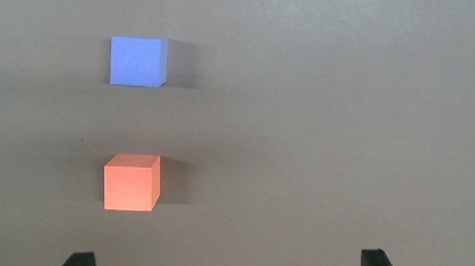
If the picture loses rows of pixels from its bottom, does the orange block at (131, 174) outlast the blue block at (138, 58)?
No.
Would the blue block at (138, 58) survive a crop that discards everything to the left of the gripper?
No.
